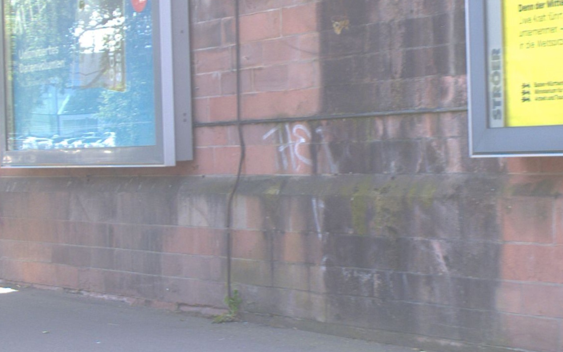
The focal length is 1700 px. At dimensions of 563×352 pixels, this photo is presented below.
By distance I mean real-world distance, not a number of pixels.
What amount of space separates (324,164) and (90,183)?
424cm

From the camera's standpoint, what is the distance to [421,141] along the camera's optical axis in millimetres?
11770

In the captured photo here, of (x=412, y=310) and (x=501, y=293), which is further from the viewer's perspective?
(x=412, y=310)

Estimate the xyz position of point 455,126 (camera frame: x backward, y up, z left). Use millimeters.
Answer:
(-10932, 314, -1114)

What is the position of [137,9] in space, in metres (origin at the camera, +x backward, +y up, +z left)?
(-14.70, 1.44, 1.25)

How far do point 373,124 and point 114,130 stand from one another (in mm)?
3835

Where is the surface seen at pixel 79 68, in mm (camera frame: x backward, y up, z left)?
(-16001, 1009, 1907)

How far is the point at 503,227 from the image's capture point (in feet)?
35.6

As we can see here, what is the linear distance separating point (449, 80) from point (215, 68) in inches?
144

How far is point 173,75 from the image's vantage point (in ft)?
48.7

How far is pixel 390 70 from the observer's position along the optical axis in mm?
11963

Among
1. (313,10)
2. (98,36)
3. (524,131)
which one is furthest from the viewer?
(98,36)

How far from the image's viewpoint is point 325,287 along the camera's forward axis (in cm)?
1267

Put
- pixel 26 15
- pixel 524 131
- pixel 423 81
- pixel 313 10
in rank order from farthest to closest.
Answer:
pixel 26 15
pixel 313 10
pixel 423 81
pixel 524 131

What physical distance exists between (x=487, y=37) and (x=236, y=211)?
12.5ft

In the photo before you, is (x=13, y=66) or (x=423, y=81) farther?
(x=13, y=66)

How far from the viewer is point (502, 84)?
34.5 ft

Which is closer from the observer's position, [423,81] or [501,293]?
[501,293]

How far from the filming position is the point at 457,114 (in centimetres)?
1087

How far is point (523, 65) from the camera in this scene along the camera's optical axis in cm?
1033

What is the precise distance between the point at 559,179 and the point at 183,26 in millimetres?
5103

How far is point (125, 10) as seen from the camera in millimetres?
15082

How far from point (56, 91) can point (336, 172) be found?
4.63 metres
